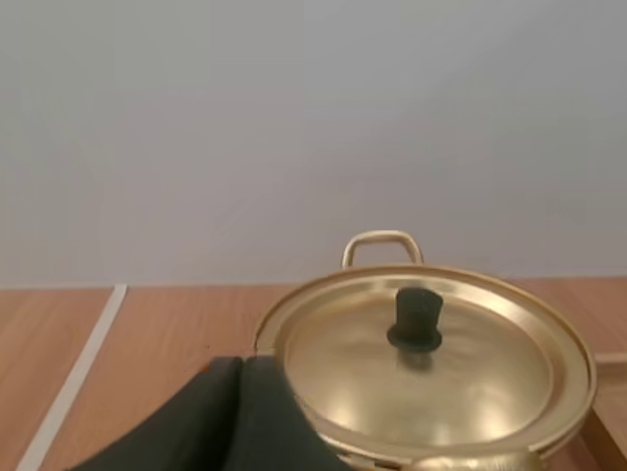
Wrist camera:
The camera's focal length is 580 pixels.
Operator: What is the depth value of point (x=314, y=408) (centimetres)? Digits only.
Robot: 25.9
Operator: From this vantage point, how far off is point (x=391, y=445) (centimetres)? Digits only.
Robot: 22.9
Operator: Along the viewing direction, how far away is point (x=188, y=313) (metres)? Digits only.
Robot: 0.460
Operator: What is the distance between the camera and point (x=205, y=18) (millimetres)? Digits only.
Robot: 414
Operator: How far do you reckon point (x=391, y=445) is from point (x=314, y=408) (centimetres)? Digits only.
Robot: 4.4
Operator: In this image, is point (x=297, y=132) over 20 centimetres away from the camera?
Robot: Yes.
